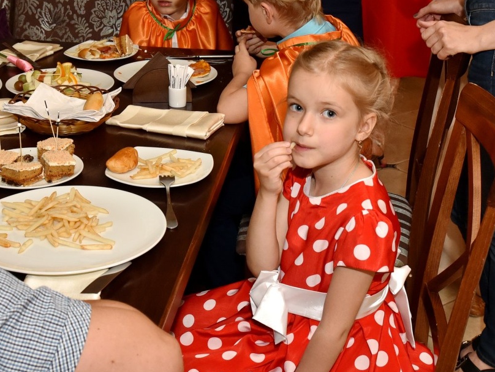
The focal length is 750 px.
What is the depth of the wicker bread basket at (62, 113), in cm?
187.5
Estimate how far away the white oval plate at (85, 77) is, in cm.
233.2
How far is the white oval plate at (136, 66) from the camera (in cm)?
241.6
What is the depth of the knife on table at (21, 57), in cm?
252.1
